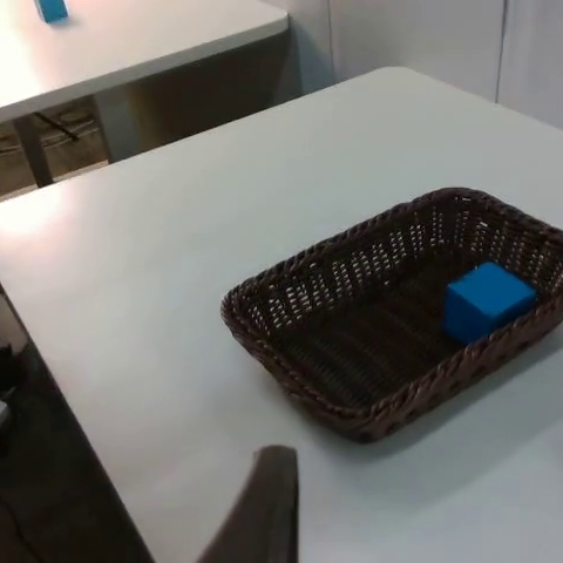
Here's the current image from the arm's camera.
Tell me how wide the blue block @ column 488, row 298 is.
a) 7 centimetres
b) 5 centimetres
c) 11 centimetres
a)
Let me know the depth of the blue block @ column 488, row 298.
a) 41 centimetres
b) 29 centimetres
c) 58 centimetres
c)
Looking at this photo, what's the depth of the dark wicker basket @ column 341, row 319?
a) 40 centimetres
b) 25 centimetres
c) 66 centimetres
c)
